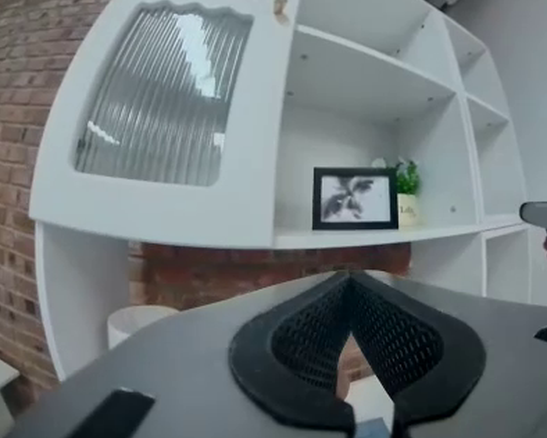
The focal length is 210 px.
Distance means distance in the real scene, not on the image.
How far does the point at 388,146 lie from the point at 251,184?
1.561ft

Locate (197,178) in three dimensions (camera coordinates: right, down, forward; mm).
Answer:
(-81, -40, 228)

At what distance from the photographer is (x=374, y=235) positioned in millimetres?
265

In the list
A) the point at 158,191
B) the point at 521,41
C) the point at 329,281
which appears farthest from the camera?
the point at 521,41

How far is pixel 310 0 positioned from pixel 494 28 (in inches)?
41.65

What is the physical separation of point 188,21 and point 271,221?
11.44 inches

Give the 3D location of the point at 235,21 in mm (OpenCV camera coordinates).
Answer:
(-75, -262, 222)

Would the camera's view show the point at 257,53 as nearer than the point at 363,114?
Yes

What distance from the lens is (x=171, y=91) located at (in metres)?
0.22

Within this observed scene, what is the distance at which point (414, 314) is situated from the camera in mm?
63

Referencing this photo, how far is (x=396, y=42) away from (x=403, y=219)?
601 millimetres

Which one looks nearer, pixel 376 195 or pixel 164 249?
pixel 376 195

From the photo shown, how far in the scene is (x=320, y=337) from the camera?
92 mm

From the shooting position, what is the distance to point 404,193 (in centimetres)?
42.5

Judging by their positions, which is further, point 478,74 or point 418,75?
point 478,74

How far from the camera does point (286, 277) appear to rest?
1.854 feet

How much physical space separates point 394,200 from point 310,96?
308 millimetres

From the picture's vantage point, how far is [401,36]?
1.385 ft

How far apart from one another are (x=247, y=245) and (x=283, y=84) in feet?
0.64

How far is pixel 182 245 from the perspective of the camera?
0.750 ft

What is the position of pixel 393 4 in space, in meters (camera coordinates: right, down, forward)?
(0.290, -0.589, 0.322)

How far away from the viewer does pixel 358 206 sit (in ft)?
1.14

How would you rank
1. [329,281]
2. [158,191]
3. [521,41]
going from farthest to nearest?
[521,41], [158,191], [329,281]
